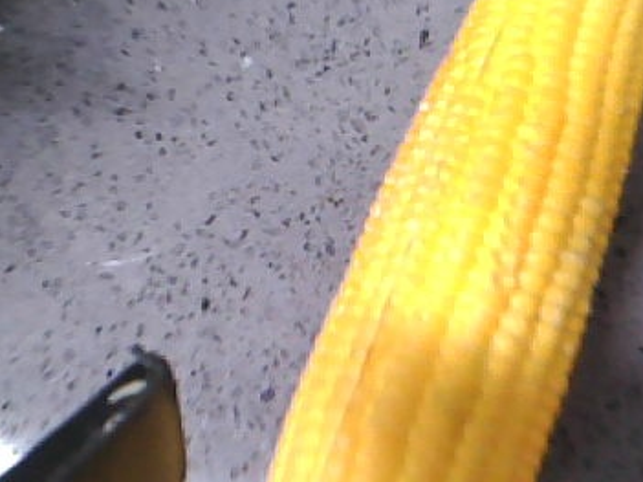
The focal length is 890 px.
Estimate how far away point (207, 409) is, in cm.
21.4
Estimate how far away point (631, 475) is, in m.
0.20
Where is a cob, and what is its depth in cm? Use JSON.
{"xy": [480, 281], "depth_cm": 17.0}
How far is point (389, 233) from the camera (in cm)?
18.1
